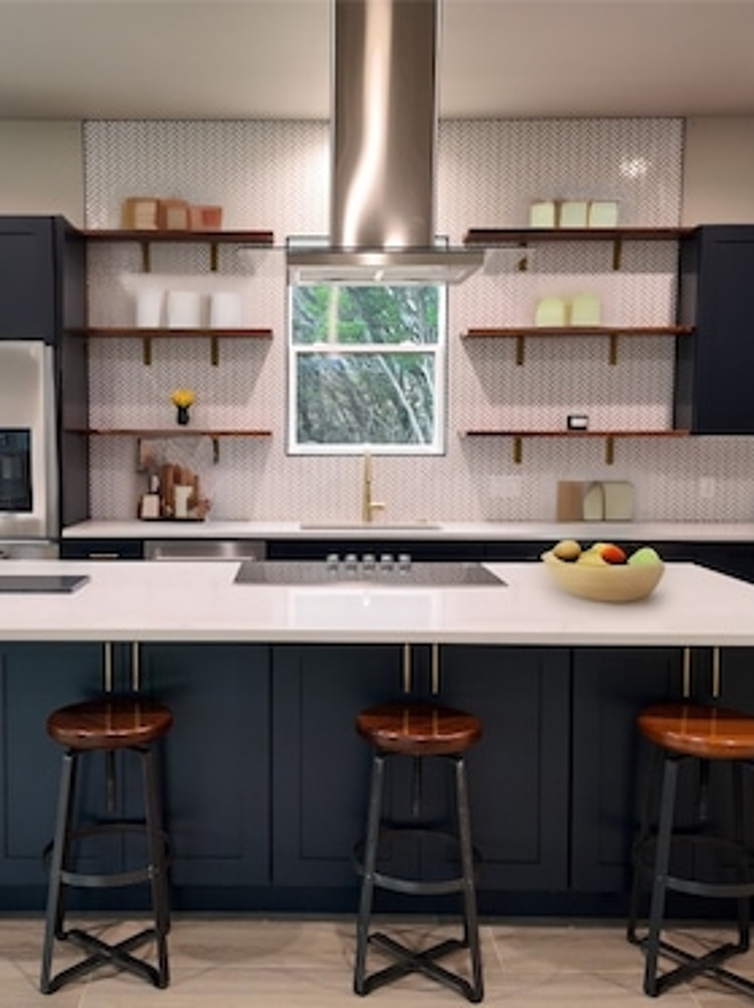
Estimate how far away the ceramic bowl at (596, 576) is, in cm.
269.8
